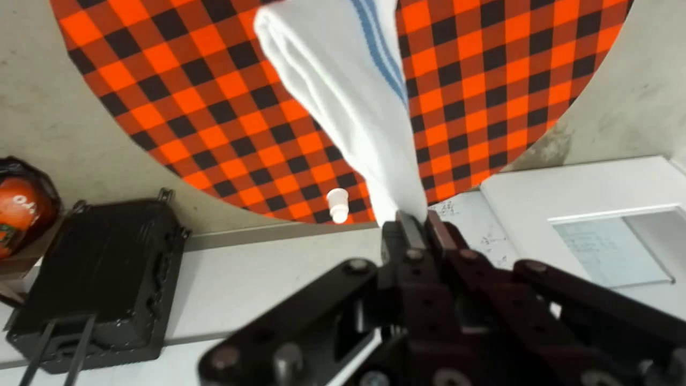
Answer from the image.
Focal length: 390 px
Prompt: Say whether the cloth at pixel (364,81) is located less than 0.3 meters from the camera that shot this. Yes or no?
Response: yes

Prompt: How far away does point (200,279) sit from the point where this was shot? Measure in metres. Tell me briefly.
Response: The camera is separated from point (200,279) by 1.74 meters.

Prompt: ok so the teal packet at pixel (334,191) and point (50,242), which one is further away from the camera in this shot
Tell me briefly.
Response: There isn't a teal packet in this view.

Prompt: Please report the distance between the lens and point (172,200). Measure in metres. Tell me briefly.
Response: From where the picture was taken, point (172,200) is about 1.79 meters away.

